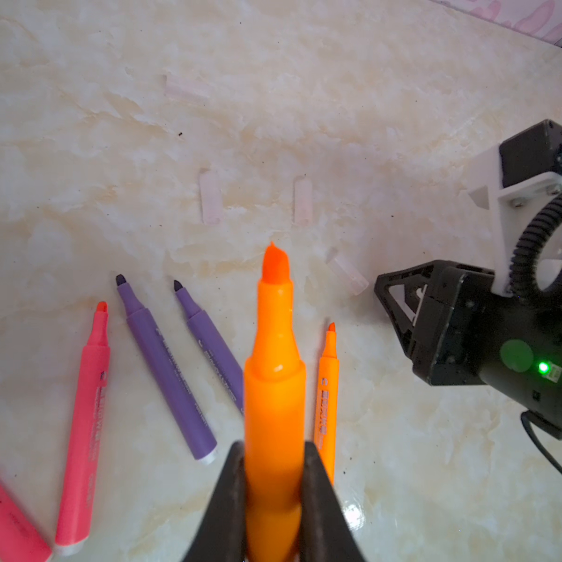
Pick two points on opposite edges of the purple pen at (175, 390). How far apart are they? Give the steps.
Real span ≈ 12.3 cm
Opposite edges: (117, 275), (211, 460)
Apparent span = √((211 − 117)² + (460 − 275)²) = 208 px
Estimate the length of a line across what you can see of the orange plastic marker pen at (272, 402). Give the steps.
Real span ≈ 1.3 cm
Opposite edges: (244, 402), (304, 402)
Apparent span = 304 − 244 = 60 px
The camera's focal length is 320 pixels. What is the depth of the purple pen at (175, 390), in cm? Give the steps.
Distance from the camera = focal length × real span / apparent span = 320 × 12.3 / 208 = 18.9 cm
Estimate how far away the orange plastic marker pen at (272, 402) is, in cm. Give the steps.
Distance from the camera = focal length × real span / apparent span = 320 × 1.3 / 60 = 6.9 cm
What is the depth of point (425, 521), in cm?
24.5
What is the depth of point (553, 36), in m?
0.573
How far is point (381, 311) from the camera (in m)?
0.279
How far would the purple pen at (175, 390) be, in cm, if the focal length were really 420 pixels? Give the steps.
Distance from the camera = focal length × real span / apparent span = 420 × 12.3 / 208 = 24.8 cm
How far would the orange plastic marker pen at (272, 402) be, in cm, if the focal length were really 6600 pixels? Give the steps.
Distance from the camera = focal length × real span / apparent span = 6600 × 1.3 / 60 = 143.0 cm
